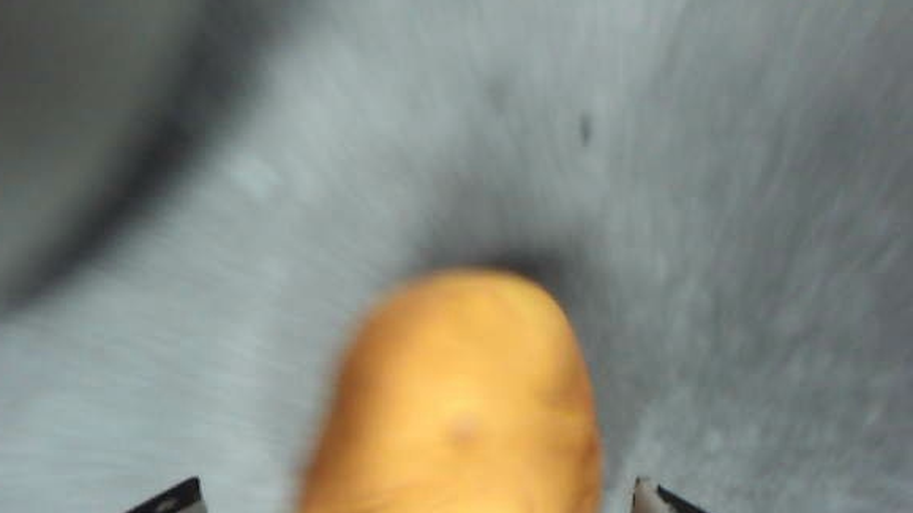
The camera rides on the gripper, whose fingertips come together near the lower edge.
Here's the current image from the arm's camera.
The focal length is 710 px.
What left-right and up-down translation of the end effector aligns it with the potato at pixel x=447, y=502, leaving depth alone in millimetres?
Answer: 5 mm right / 3 mm down
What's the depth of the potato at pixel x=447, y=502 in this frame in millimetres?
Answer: 138 mm
